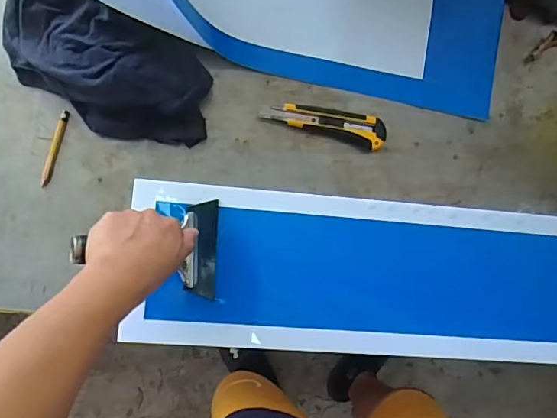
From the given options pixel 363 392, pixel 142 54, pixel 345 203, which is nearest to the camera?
pixel 142 54

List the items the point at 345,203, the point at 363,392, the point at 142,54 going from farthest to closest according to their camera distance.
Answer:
the point at 363,392, the point at 345,203, the point at 142,54

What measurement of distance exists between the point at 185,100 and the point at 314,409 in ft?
3.372

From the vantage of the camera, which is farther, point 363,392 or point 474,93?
point 363,392

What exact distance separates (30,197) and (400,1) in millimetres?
554

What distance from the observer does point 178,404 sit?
4.237 ft

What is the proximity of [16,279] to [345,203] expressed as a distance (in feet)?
1.373

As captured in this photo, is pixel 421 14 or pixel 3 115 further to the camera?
pixel 421 14

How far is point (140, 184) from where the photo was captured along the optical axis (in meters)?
0.612

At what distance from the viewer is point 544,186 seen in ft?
2.241

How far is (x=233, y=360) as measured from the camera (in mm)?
1265

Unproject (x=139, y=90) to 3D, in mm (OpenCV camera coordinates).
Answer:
(-165, -140, 579)

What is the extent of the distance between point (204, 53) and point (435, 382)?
1179mm

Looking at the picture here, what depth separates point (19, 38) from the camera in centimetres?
58.7

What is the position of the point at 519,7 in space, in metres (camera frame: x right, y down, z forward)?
(0.340, -0.284, 0.686)

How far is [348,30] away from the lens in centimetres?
66.9

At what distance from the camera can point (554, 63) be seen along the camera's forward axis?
70.2 cm

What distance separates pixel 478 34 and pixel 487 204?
0.240 m

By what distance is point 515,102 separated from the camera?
2.245 ft

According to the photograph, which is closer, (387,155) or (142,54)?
(142,54)

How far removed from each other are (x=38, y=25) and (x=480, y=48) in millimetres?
577

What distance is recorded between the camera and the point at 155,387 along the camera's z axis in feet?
4.214

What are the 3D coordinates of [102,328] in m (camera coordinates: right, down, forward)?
(-0.145, 0.098, 0.402)
